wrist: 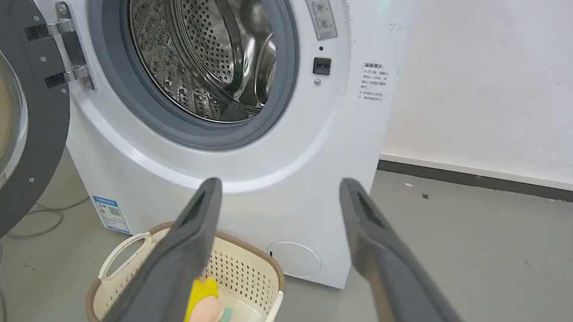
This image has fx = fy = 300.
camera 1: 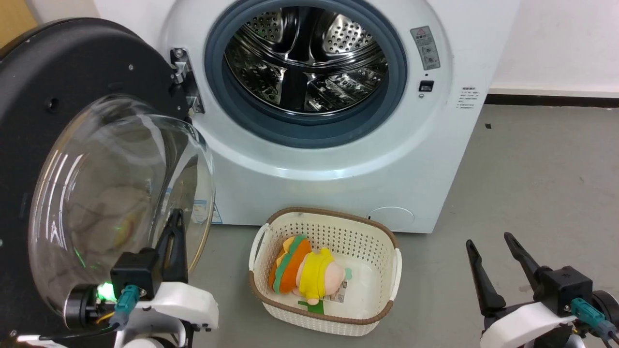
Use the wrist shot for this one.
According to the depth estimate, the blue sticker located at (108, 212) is 686 mm from the camera.
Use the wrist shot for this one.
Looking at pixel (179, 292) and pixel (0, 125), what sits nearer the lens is pixel (179, 292).
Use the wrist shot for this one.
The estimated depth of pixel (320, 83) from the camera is 411 mm.
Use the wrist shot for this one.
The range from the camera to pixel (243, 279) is 589 mm.
